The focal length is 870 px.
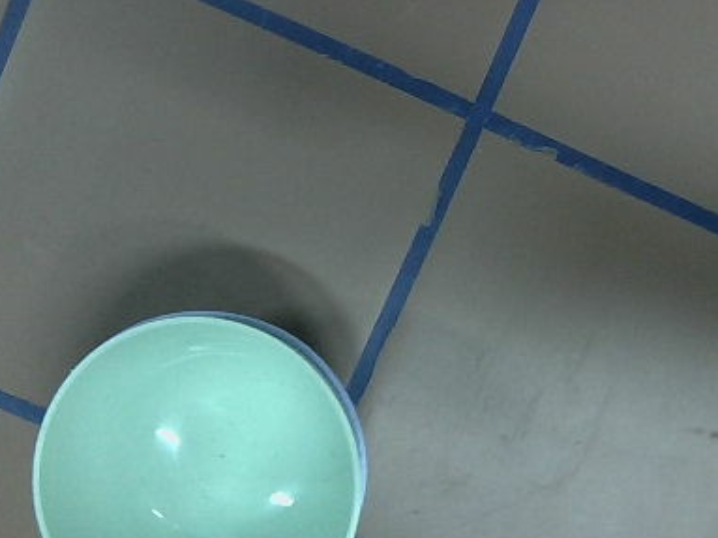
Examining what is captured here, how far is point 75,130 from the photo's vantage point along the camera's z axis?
0.466 meters

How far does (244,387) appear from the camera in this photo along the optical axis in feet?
1.502

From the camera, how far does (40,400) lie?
0.480 meters

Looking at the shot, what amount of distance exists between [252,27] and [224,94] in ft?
0.124

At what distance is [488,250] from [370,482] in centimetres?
14.4

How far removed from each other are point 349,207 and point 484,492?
0.573 ft

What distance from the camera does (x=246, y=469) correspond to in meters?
0.461

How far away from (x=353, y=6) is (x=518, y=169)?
0.397ft

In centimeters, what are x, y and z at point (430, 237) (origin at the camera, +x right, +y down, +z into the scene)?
(3.8, -1.7, 45.7)

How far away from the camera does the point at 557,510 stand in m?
0.476

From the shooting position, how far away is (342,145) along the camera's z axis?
1.516ft

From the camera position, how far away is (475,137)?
1.482ft

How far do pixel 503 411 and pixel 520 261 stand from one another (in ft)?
0.279

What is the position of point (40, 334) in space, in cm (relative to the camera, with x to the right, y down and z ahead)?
(-16.9, 3.5, 47.8)

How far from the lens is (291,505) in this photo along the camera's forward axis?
44.5 centimetres

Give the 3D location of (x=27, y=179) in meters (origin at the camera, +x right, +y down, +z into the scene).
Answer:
(-0.173, -0.047, 0.470)

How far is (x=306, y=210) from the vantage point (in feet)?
1.530

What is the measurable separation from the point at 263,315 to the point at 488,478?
0.154m
